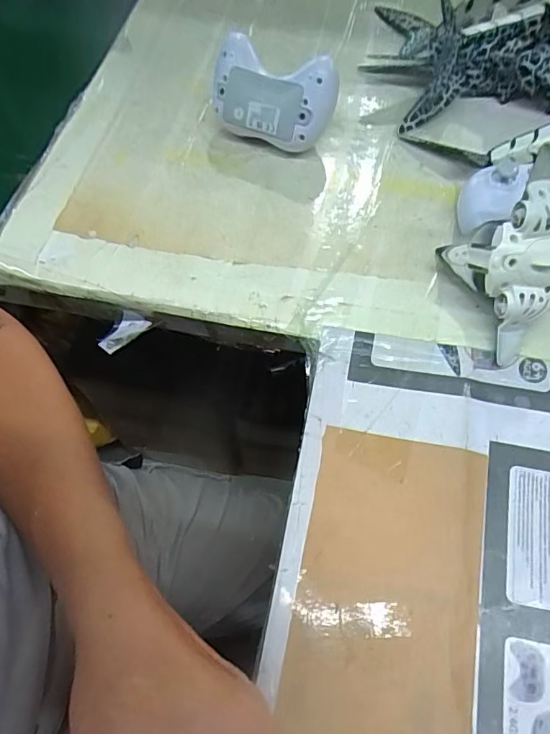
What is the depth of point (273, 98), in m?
0.410
